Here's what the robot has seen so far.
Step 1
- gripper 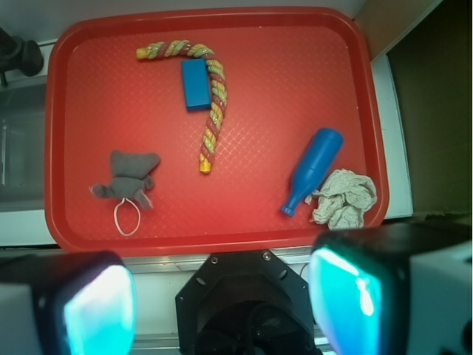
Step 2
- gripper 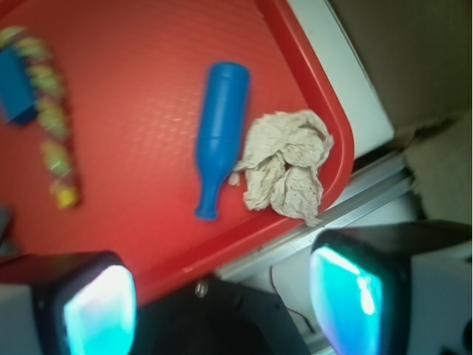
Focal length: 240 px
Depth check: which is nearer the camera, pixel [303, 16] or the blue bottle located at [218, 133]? The blue bottle located at [218, 133].
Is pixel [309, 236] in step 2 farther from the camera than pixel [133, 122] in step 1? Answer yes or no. No.
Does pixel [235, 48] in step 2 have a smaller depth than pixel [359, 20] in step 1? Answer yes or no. Yes.
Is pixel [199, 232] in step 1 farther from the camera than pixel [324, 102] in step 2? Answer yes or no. Yes.
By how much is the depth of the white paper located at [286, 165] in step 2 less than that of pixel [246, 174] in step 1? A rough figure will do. 123 mm.
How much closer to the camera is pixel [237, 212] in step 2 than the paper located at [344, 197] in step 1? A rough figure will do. 78 mm.
